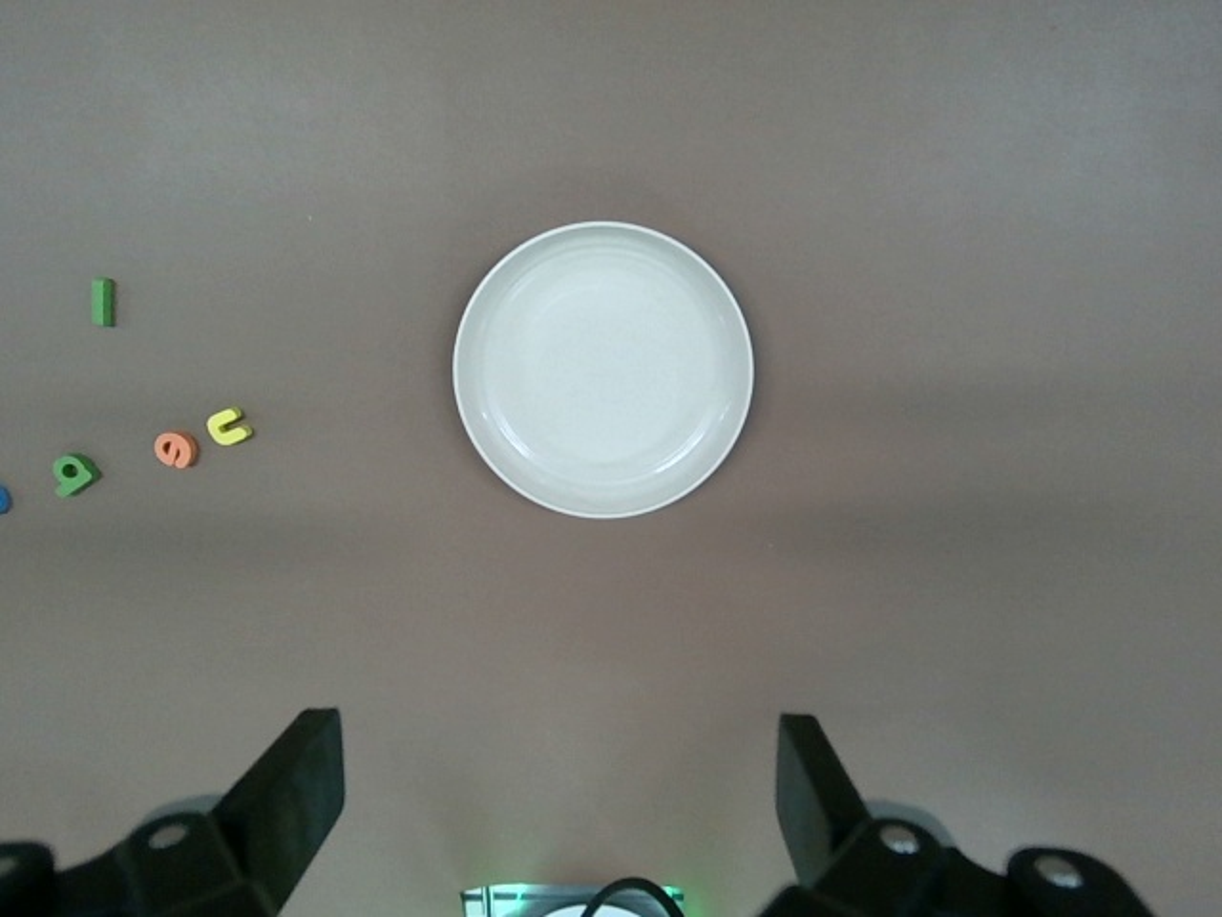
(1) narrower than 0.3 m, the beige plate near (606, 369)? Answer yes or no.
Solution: yes
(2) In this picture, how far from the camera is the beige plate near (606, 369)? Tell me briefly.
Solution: Somewhere near 0.508 m.
